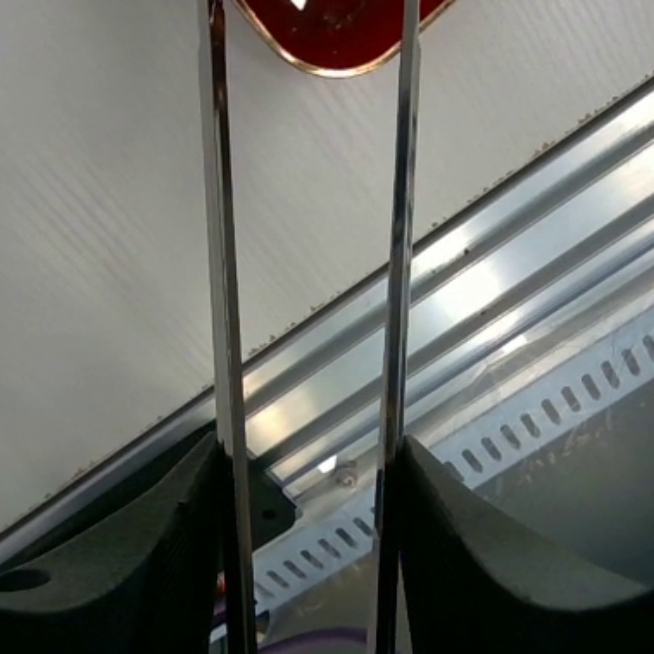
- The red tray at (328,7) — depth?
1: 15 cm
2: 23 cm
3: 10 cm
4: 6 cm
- 2
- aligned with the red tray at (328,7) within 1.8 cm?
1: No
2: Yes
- 1
